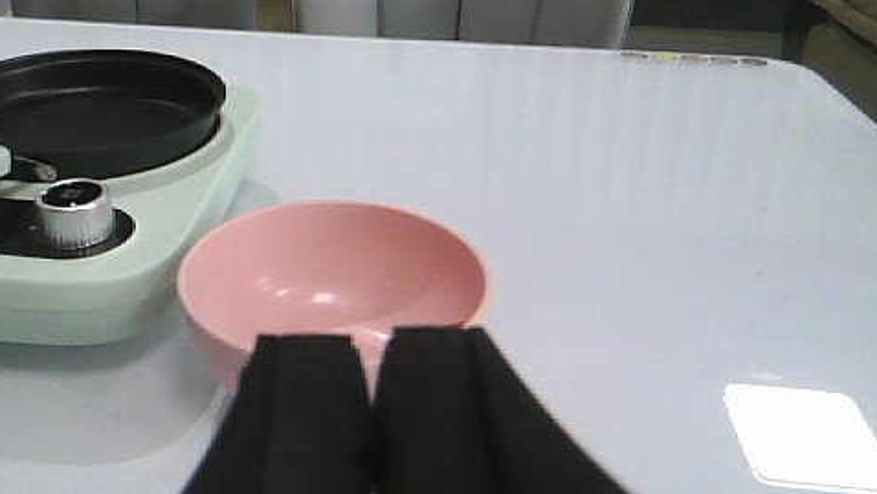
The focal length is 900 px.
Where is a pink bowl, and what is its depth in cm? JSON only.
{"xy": [321, 265], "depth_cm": 43.9}
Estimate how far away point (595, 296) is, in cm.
48.5
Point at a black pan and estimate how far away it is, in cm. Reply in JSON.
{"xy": [72, 112], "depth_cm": 55.2}
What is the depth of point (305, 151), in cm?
64.6
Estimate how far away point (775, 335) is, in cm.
45.9
